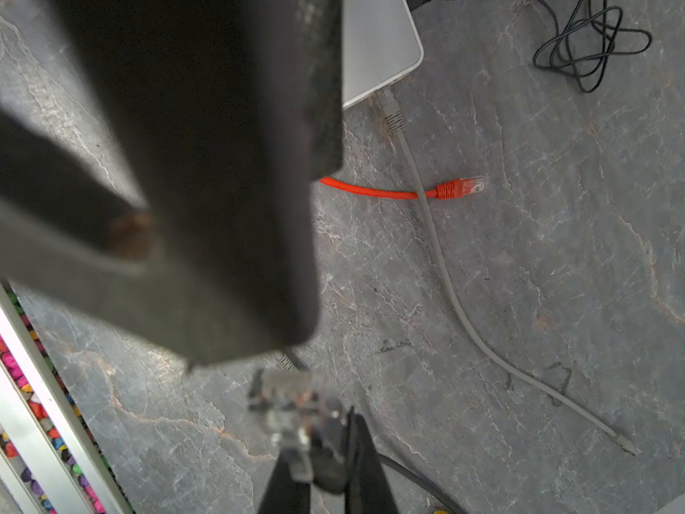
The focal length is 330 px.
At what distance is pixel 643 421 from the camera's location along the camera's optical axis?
1.343 feet

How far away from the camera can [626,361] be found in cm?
38.4

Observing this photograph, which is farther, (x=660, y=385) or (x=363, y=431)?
(x=660, y=385)

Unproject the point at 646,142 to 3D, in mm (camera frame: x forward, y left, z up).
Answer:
(344, -303, 108)

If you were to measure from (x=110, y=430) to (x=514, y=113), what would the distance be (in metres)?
0.416

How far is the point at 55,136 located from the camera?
0.206 meters

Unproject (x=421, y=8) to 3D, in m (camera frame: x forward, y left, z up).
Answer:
(0.261, -0.062, 0.186)

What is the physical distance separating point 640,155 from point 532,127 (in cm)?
13.2

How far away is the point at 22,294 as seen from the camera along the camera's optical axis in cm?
21.5

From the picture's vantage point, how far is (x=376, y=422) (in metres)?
0.309

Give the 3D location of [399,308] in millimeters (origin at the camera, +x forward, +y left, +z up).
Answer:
(297, -50, -43)

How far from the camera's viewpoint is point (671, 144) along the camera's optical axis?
0.353m

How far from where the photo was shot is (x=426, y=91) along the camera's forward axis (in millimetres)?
272

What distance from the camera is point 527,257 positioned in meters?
0.326

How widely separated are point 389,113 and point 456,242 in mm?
123

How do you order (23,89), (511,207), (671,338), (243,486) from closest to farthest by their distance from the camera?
(23,89), (243,486), (511,207), (671,338)

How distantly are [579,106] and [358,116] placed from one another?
217mm

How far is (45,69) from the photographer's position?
19.9 cm

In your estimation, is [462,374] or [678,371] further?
[678,371]

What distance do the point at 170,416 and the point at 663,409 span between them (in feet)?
1.784

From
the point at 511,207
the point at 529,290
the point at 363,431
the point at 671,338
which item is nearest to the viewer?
the point at 363,431

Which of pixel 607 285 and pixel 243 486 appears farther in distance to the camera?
pixel 607 285

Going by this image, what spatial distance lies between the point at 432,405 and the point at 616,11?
383 millimetres
